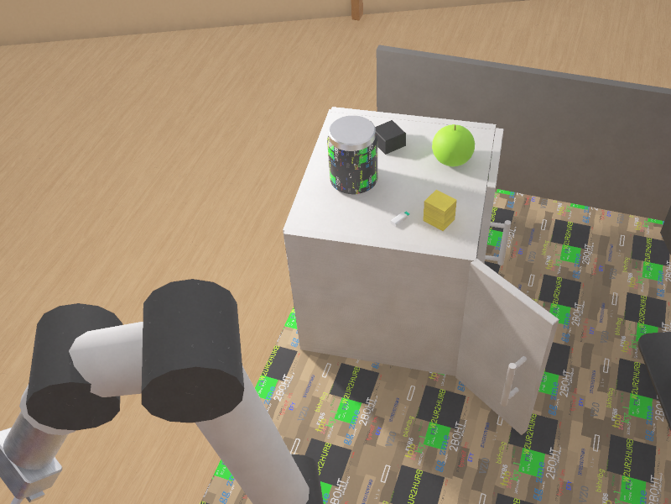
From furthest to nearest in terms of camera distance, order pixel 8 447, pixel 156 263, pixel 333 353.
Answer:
1. pixel 156 263
2. pixel 333 353
3. pixel 8 447

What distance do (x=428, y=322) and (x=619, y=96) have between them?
712mm

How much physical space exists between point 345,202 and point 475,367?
0.359 metres

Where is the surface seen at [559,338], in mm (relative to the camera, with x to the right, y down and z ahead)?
(419, 163, 1405)

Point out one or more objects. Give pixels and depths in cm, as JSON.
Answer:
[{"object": "block", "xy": [390, 137], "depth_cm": 127.6}]

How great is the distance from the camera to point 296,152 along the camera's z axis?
3.048m

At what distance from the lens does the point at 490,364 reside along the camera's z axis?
123.4cm

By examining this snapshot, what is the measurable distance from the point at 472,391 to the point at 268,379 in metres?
0.369

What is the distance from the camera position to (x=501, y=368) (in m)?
1.212

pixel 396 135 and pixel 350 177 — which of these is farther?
pixel 396 135

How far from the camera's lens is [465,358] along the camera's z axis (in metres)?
1.291

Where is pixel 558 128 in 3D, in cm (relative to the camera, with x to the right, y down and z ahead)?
(50.5, -27.9, 170.1)

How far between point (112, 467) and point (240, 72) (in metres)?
1.937

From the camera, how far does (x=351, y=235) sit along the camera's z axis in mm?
1170

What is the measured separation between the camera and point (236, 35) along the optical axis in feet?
11.970

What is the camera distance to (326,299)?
50.43 inches

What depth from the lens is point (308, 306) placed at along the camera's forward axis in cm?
130.8

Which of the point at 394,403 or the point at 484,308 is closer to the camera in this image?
the point at 484,308
